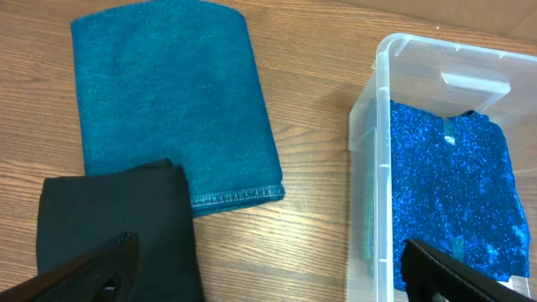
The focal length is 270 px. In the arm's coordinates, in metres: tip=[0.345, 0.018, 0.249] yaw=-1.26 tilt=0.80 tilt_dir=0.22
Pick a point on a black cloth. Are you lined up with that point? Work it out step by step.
Black cloth: at (117, 226)
Spot straight below the gripper: (246, 248)
Gap right in the picture ≈ -0.127 m
Gap up in the picture ≈ 0.018 m
Picture right, in the arm's axes = (cos(yaw), sin(yaw)) = (cos(-1.26), sin(-1.26)) = (0.306, -0.952)
Picture up, in the arm's axes = (-sin(yaw), cos(yaw)) = (0.952, 0.306)
Move = gap right · picture right + gap up · picture up = -0.127 · (0.306, -0.952) + 0.018 · (0.952, 0.306) = (-0.022, 0.126) m
Goal = tip + move = (0.345, 0.018) + (-0.022, 0.126) = (0.323, 0.144) m
Length of the move = √((-0.022)² + 0.126²) = 0.128 m
Lined up (within 0.02 m)? 0.128 ≥ 0.02, so no
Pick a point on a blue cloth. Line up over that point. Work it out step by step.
Blue cloth: at (453, 184)
Spot straight below the gripper: (246, 248)
Gap right in the picture ≈ 0.251 m
Gap up in the picture ≈ 0.077 m
Picture right, in the arm's axes = (cos(yaw), sin(yaw)) = (cos(-1.26), sin(-1.26)) = (0.306, -0.952)
Picture up, in the arm's axes = (-sin(yaw), cos(yaw)) = (0.952, 0.306)
Move = gap right · picture right + gap up · picture up = 0.251 · (0.306, -0.952) + 0.077 · (0.952, 0.306) = (0.150, -0.215) m
Goal = tip + move = (0.345, 0.018) + (0.150, -0.215) = (0.495, -0.197) m
Length of the move = √(0.150² + (-0.215)²) = 0.262 m
Lined up before the move (within 0.02 m)? 0.262 ≥ 0.02, so no
